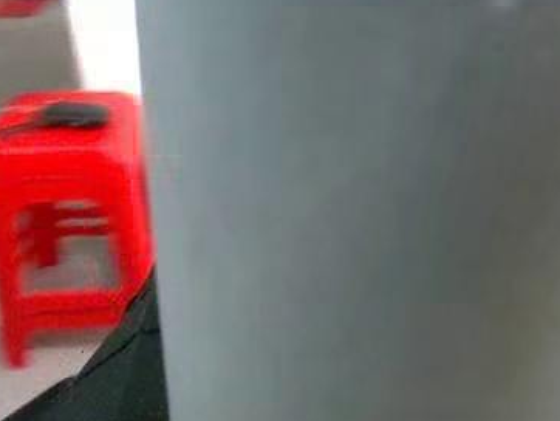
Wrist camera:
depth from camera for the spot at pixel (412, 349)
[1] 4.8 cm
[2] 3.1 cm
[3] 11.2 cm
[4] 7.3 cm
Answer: [1]
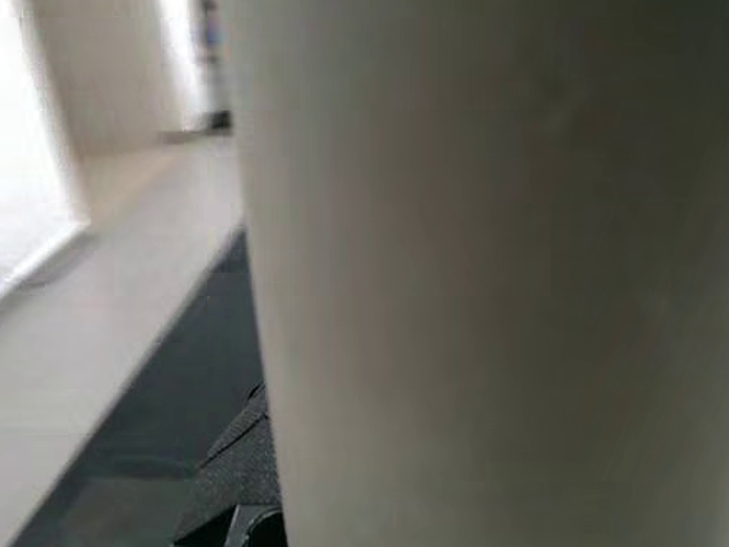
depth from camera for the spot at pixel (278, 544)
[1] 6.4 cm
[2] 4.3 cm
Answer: [1]
